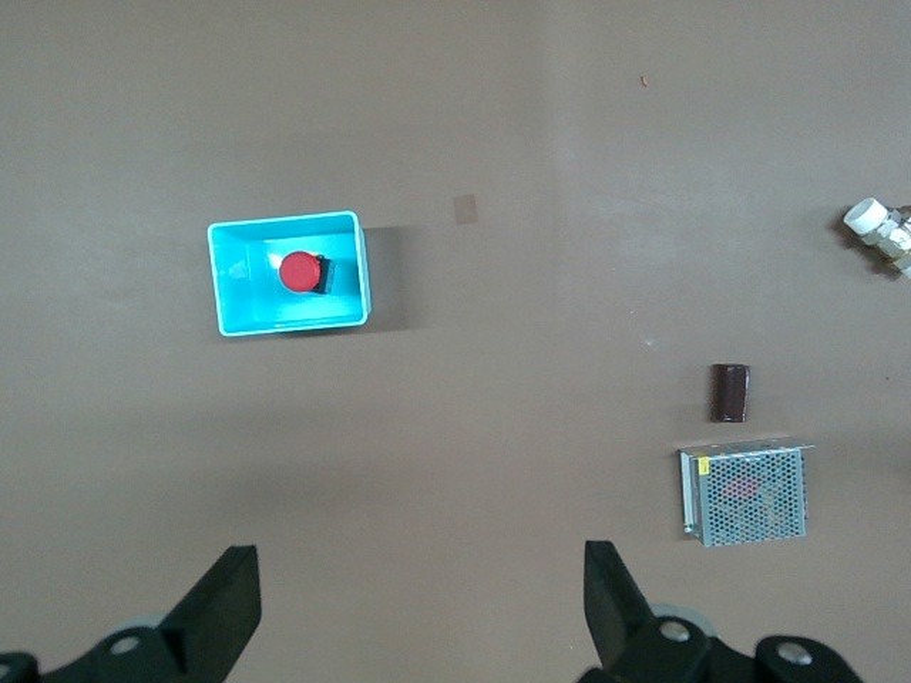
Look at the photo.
Prompt: is the red button thinner than 6.6 centimeters across
Response: yes

